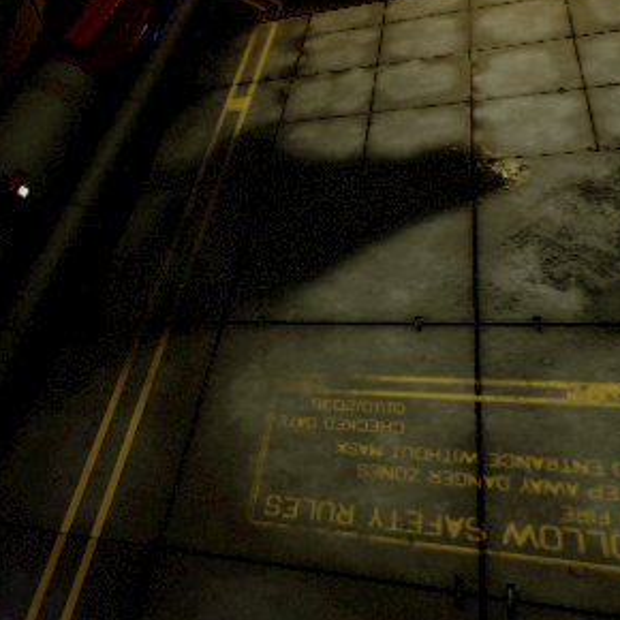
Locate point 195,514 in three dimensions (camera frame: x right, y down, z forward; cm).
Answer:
(-61, 105, 355)

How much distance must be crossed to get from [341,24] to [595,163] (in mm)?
3143

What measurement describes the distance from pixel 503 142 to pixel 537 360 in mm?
1929

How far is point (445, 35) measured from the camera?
632 cm

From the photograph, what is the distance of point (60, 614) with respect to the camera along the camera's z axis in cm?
328

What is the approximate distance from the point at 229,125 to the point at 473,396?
3.41 metres

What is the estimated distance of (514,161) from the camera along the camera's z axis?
500 cm

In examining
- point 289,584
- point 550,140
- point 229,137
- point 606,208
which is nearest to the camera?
point 289,584

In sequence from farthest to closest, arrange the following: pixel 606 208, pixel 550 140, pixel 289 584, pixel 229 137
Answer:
pixel 229 137 > pixel 550 140 > pixel 606 208 > pixel 289 584

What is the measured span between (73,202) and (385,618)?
3663 millimetres

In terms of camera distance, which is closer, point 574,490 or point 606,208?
point 574,490

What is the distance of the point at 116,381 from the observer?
13.9 ft

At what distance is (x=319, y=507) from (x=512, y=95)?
3.60m

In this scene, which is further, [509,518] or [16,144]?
[16,144]

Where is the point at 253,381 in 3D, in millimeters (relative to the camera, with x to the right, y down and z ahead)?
(-361, 415, 4074)

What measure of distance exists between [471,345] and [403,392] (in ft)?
1.56

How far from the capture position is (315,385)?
3990 mm

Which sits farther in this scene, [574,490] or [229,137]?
[229,137]

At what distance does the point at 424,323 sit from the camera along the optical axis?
4182 mm

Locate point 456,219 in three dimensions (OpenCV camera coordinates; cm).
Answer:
(90, -60, 472)

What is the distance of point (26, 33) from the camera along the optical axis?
6981 millimetres

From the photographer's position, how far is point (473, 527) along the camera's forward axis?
335cm

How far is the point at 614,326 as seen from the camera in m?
3.99
